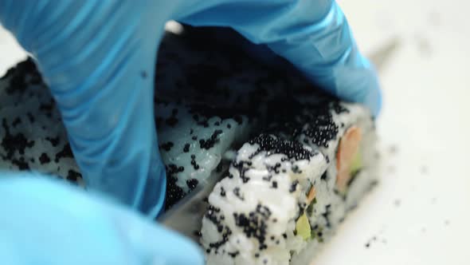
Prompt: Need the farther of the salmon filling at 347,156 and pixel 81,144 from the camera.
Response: the salmon filling at 347,156

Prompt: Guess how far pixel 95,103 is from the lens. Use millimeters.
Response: around 196 mm

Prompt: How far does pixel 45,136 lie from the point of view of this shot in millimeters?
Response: around 232 mm

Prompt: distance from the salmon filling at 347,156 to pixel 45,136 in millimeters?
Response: around 85 mm

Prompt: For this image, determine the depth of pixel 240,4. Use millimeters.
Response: around 214 mm

